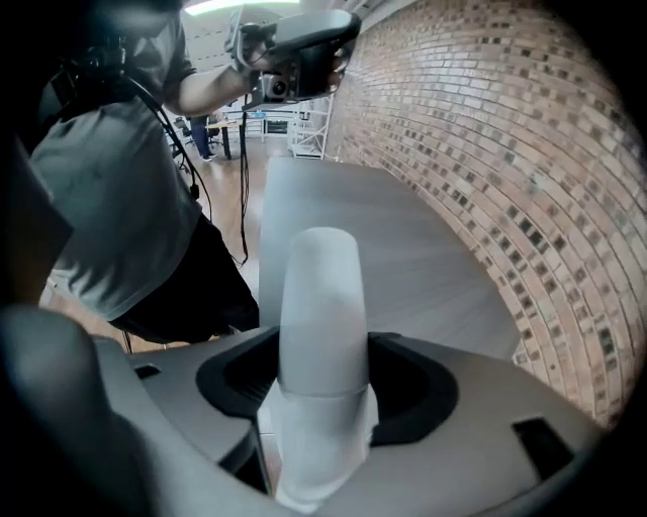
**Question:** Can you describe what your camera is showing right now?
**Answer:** A smooth white rounded object stands upright in front of me near a grey table, with a person in a grey shirt holding a dark device on the left and a tiled wall on the right.

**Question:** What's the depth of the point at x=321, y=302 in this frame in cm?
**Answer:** 8.4 centimetres

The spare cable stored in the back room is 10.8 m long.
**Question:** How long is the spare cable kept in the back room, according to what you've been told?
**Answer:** The spare cable is 10.8 m long.

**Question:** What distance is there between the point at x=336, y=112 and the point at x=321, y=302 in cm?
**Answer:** 308.8 centimetres

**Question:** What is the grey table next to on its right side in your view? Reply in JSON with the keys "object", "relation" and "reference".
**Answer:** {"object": "grey table", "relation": "next to", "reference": "tiled wall"}

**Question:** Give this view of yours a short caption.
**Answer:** Wrist view of a white object indoors

